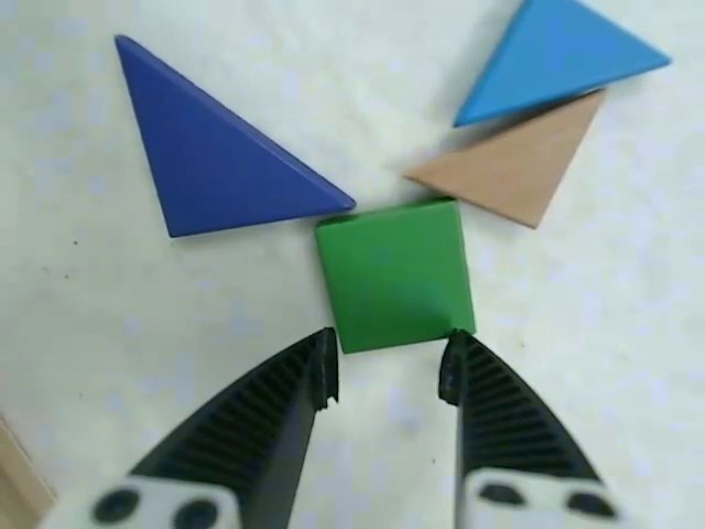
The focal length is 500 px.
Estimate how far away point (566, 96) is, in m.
0.11
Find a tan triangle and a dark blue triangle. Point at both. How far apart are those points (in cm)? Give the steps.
Tan triangle: at (513, 165), depth ~ 11.2 cm
Dark blue triangle: at (215, 149), depth ~ 11.6 cm
Difference in the image plane ~ 6.9 cm
Depth difference = 11.6 - 11.2 = 0.4 cm
Straight-line distance = sqrt(difference in the image plane**2 + depth difference**2) = sqrt(6.9**2 + 0.4**2) = 6.9 cm
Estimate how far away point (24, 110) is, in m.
0.12
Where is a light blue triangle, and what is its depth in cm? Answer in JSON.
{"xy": [557, 55], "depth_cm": 10.4}
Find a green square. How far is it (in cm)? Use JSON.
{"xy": [397, 269], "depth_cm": 12.2}
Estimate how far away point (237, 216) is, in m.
0.12
